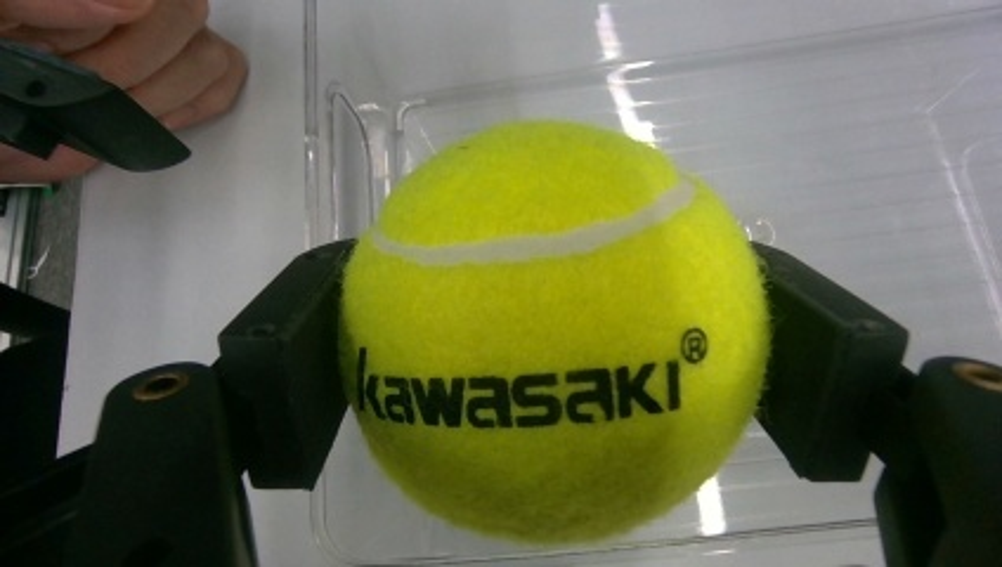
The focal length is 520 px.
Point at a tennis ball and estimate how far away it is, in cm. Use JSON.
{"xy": [554, 320], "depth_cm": 6.4}
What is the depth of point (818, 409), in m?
0.074
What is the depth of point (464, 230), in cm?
6.9
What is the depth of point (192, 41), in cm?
18.2
